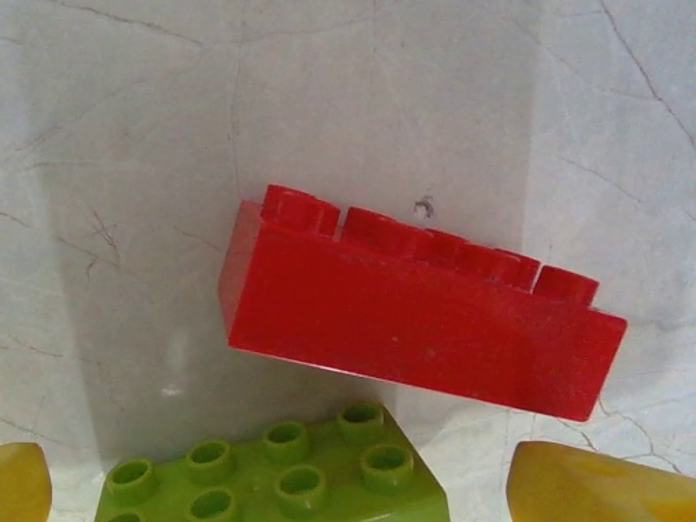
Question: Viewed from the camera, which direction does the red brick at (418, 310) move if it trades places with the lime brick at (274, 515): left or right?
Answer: left

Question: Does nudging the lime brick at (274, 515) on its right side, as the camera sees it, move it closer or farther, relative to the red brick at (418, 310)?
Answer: farther

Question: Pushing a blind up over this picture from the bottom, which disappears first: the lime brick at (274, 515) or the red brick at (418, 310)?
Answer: the lime brick

